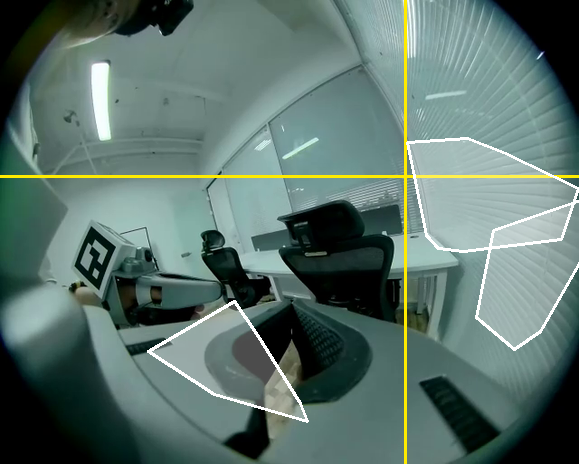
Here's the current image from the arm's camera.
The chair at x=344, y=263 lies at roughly 0.52m from the camera.
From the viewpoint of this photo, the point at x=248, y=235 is 2.22m away.
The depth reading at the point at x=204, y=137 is 2.50m.
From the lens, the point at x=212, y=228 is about 2.97m away.
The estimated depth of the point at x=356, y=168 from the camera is 1.08m.
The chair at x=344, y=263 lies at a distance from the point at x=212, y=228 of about 3.22m.
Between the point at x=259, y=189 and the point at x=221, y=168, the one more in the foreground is the point at x=259, y=189.
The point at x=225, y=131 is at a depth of 2.02m.
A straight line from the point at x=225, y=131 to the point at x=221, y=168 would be 0.68m long.
